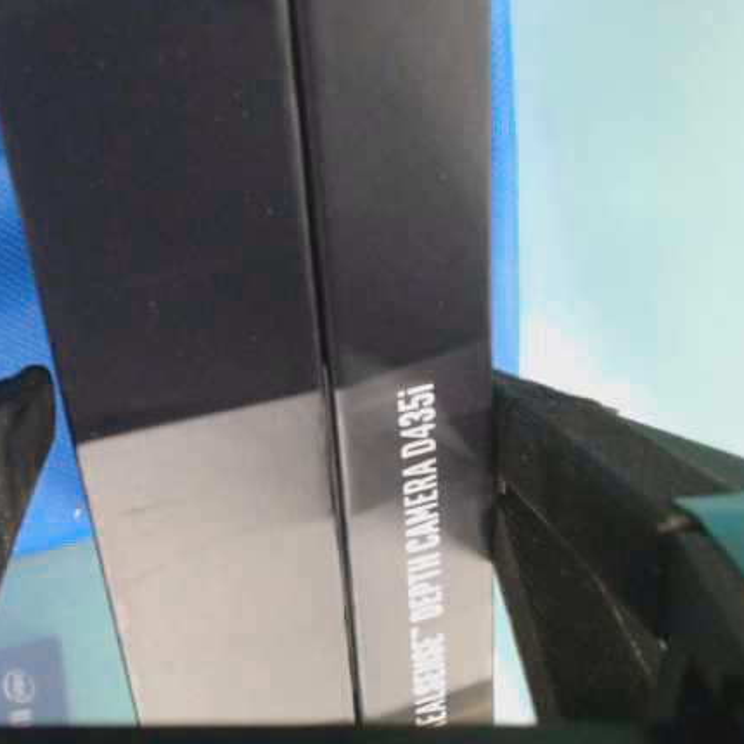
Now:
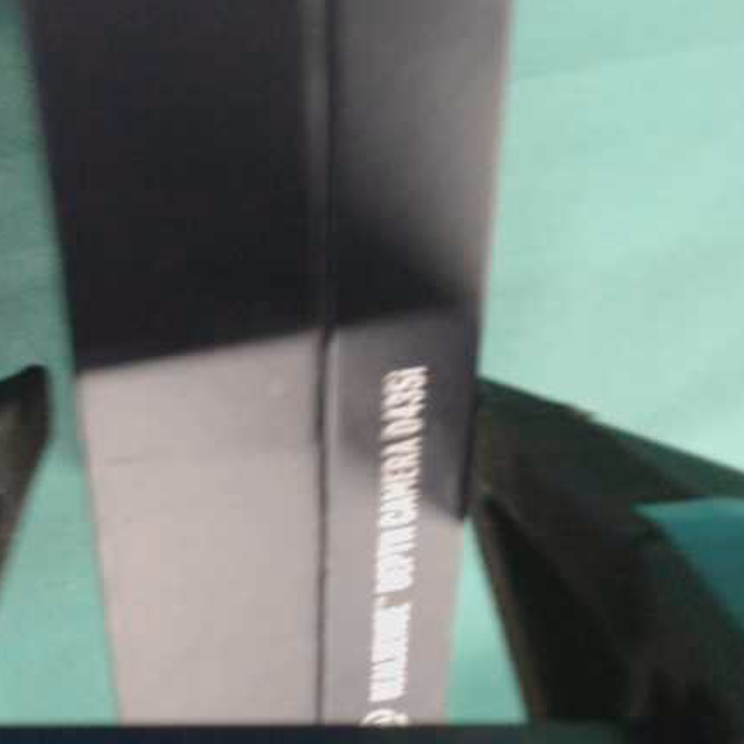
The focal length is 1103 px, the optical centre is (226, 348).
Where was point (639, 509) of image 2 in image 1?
on the gripper
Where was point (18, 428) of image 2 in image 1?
on the gripper
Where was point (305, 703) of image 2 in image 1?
out of view
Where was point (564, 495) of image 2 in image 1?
on the gripper
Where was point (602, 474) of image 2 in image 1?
on the gripper
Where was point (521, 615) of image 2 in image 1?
on the gripper
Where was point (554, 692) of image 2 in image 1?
on the gripper
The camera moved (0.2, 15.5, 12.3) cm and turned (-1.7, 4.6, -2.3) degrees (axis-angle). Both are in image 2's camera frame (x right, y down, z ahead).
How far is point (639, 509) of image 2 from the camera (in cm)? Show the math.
In image 1: it moves with the camera, so can't triangulate
Depth by eye: about 10.2 cm
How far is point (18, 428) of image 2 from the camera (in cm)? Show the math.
In image 1: it moves with the camera, so can't triangulate
Depth by eye: about 15.0 cm
